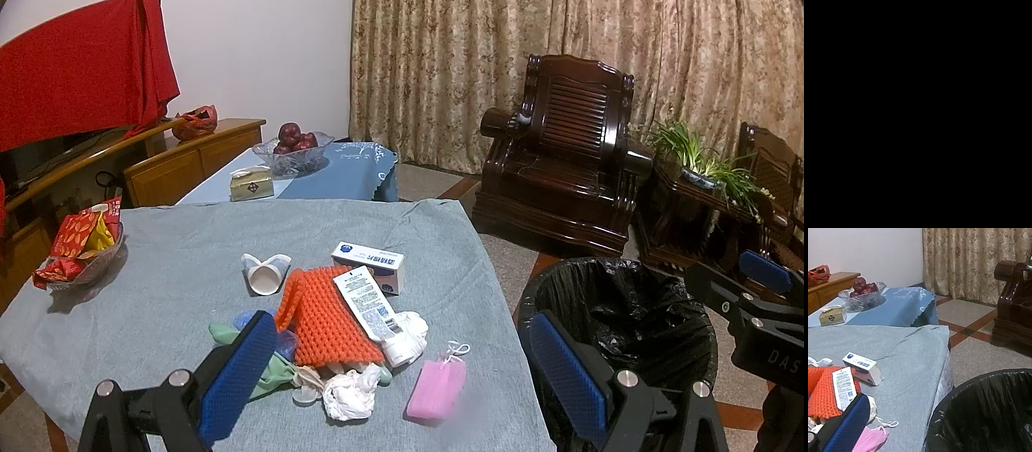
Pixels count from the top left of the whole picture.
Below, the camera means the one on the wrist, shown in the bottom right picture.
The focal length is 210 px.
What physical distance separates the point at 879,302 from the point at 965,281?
5.362ft

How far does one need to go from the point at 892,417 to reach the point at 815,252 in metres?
1.91

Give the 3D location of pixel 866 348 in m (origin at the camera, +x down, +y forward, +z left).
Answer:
(0.028, 0.649, 0.175)

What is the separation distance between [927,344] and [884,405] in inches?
9.83

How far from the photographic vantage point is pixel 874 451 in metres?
0.32

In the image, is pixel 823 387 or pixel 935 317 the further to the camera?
pixel 935 317

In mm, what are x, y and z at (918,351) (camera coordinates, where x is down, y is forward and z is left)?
(32, 592, 5)

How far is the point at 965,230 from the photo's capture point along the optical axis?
2.11m

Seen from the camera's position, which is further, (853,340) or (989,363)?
(989,363)

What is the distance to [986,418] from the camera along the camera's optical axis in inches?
16.19

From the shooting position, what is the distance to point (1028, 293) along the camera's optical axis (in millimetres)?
1447

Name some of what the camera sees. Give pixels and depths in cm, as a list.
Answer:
- bin [1019, 441]: 38.5 cm

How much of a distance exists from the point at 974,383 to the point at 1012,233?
78.88 inches

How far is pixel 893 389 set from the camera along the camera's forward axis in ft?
1.54

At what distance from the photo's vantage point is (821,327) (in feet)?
2.75

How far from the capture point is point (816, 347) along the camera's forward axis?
708 millimetres

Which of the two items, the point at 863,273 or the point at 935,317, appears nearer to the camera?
the point at 935,317

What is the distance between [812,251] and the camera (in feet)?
5.46
